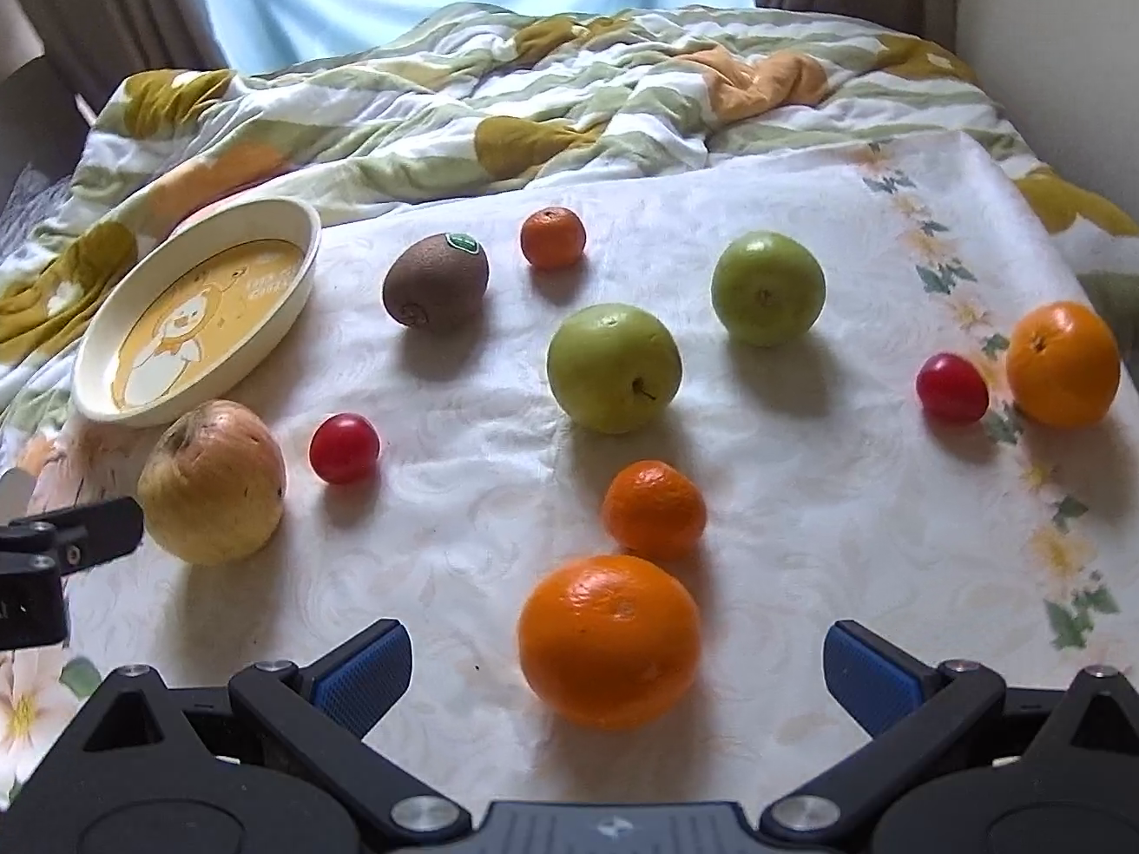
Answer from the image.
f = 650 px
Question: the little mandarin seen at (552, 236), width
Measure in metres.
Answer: ~0.035 m

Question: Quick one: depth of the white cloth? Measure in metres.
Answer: ~0.248 m

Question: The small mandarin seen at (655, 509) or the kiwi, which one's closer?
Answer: the small mandarin

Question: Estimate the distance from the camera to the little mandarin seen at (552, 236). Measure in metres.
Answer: ~0.319 m

